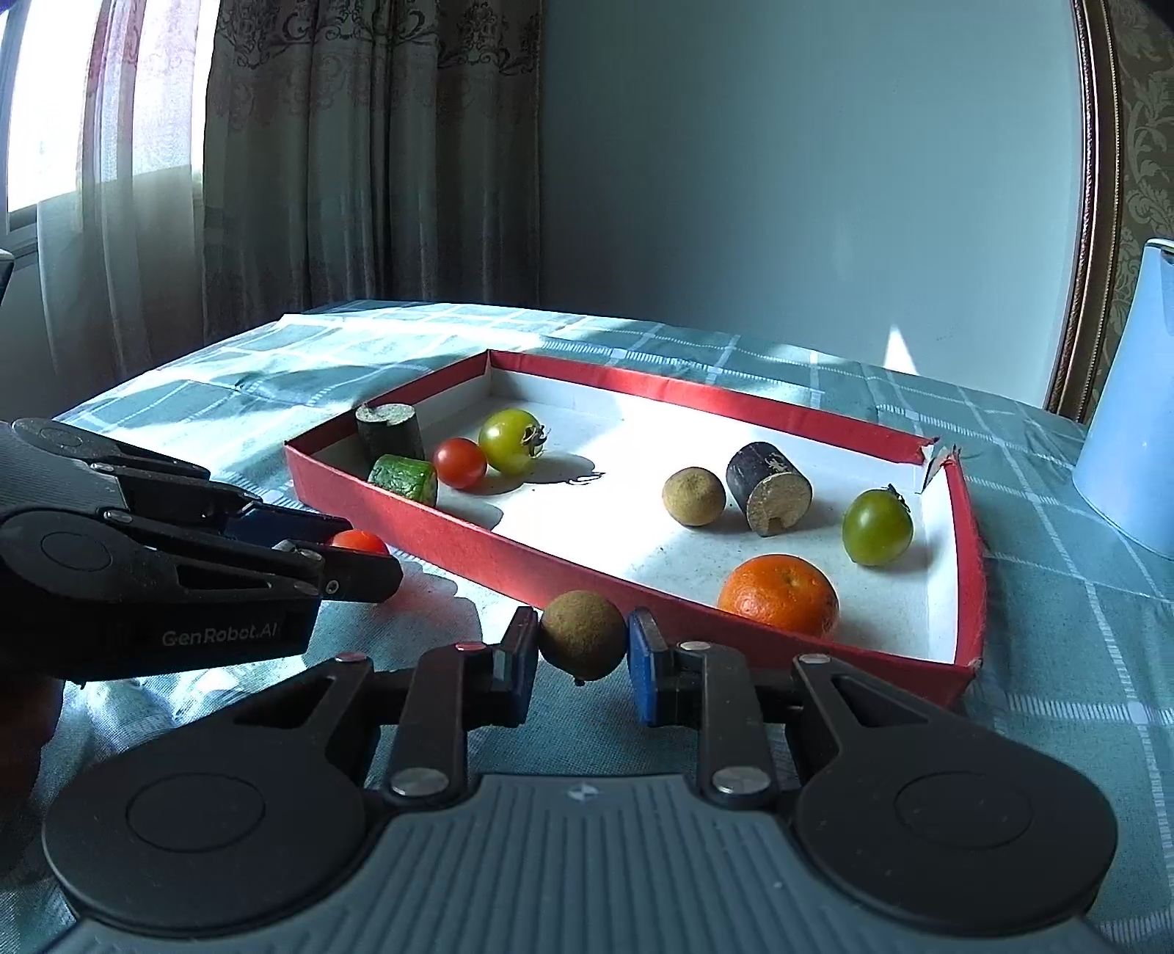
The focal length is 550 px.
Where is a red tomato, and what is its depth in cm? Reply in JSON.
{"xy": [458, 461], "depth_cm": 27.1}
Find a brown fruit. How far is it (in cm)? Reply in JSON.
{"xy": [585, 630], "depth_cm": 13.3}
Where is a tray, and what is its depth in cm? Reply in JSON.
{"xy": [588, 521], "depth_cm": 26.2}
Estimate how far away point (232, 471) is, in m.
0.292
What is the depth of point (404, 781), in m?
0.056
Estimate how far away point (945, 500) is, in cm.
24.7
